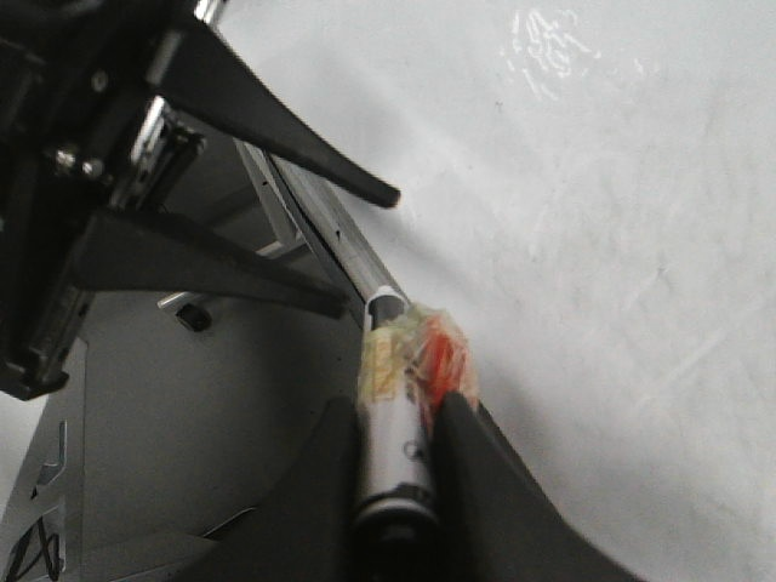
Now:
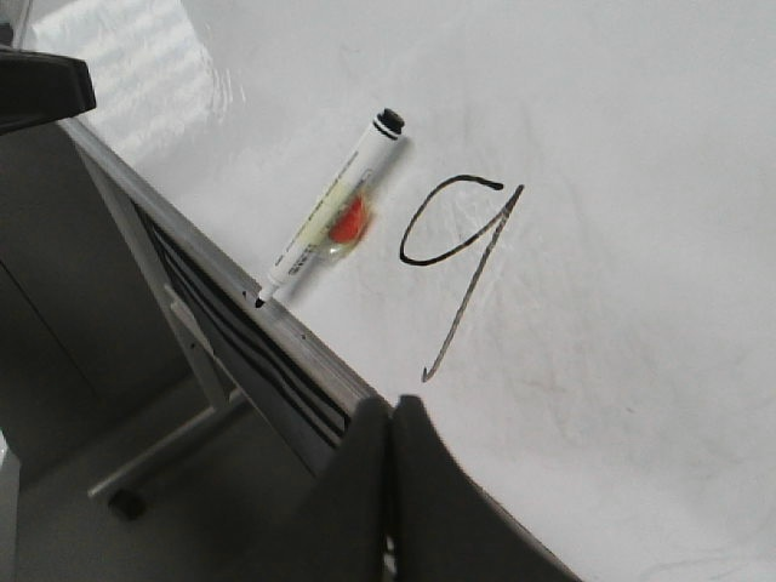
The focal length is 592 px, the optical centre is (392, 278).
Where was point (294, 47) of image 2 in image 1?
out of view
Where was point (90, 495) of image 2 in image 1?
[160, 305]
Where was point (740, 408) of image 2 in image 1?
out of view
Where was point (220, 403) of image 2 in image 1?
[286, 240]
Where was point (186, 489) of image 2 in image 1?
[248, 314]
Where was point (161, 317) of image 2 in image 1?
[234, 143]
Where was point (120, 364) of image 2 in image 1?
[192, 185]
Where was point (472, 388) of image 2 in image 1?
[629, 471]
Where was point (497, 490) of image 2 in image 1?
out of view
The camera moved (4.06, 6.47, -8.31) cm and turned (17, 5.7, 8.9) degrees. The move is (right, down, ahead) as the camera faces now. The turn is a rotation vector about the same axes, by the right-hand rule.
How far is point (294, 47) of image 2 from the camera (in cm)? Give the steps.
In image 1: out of view, so can't triangulate
Depth by eye ≈ 37.8 cm
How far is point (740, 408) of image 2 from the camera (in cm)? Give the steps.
In image 1: out of view, so can't triangulate
Depth by eye ≈ 20.7 cm
